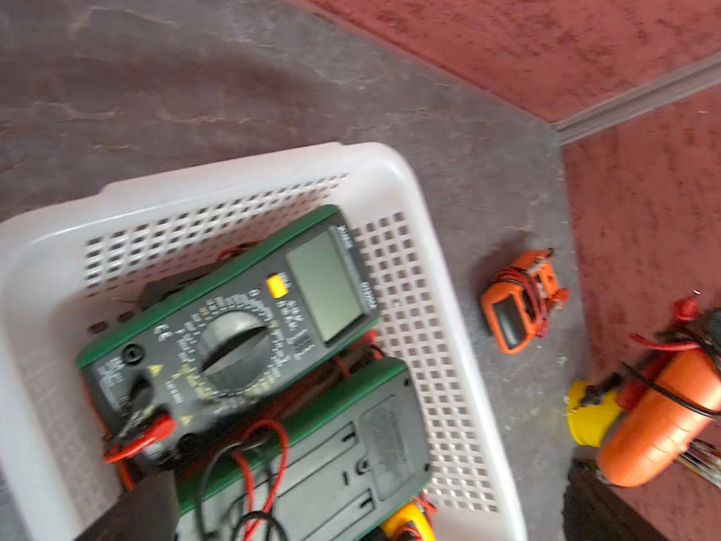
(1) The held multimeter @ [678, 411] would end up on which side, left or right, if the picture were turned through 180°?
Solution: left
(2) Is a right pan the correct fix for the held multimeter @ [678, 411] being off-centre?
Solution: yes
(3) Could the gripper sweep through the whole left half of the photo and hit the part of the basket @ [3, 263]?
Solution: yes
